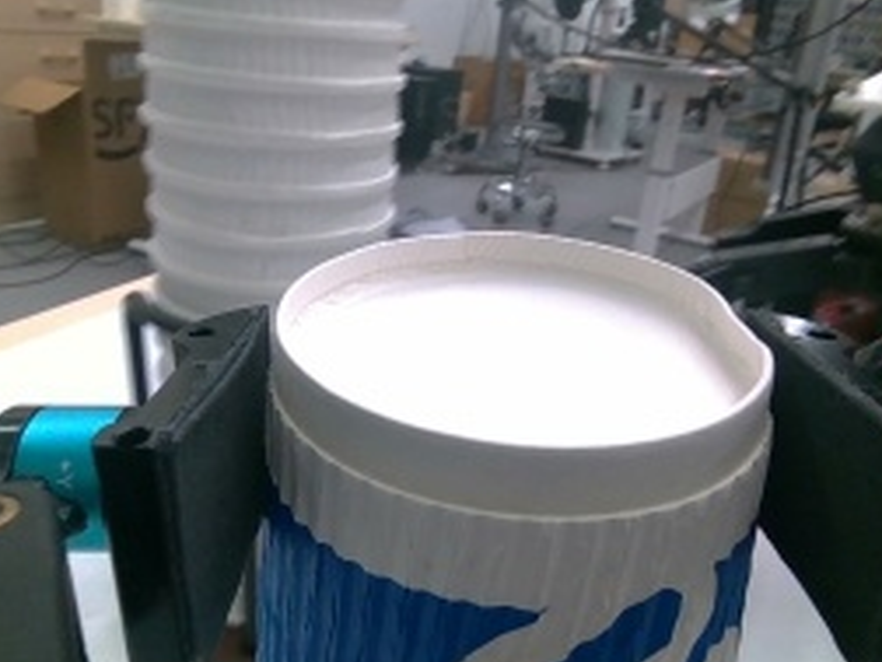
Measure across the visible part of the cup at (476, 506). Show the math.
Real size ≈ 5.3 cm
Edges: (273, 497), (755, 520)
Size in pixels = √((755 − 273)² + (520 − 497)²) = 483 px
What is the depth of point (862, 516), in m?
0.07
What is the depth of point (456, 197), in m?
3.62
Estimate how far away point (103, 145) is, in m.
2.37
